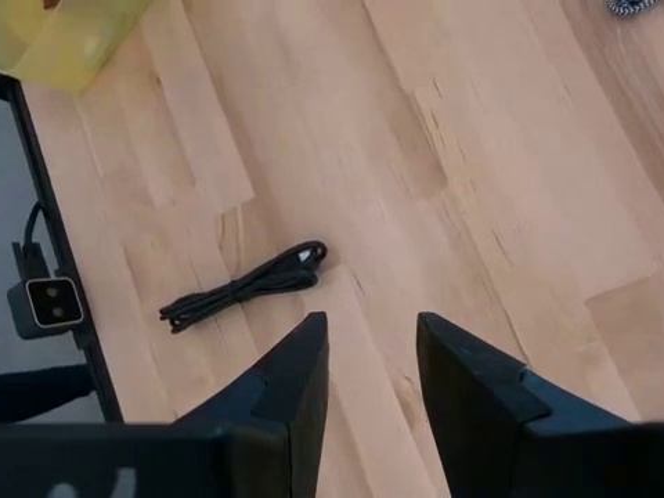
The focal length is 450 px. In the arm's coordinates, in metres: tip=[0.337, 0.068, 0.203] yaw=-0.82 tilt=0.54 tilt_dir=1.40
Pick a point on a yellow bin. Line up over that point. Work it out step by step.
Yellow bin: at (44, 46)
Going straight down, the gripper lands at: (455, 298)
Gap right in the picture ~ -0.318 m
Gap up in the picture ~ 0.203 m
Picture right, in the arm's axes = (cos(yaw), sin(yaw)) = (cos(-0.82), sin(-0.82)) = (0.682, -0.731)
Picture up, in the arm's axes = (-sin(yaw), cos(yaw)) = (0.731, 0.682)
Move = gap right * picture right + gap up * picture up = -0.318 * (0.682, -0.731) + 0.203 * (0.731, 0.682) = (-0.068, 0.371) m
Goal = tip + move = (0.337, 0.068) + (-0.068, 0.371) = (0.269, 0.439) m
Length of the move = sqrt((-0.068)**2 + 0.371**2) = 0.377 m
Lined up already (within 0.02 m)? 0.377 >= 0.02, so no
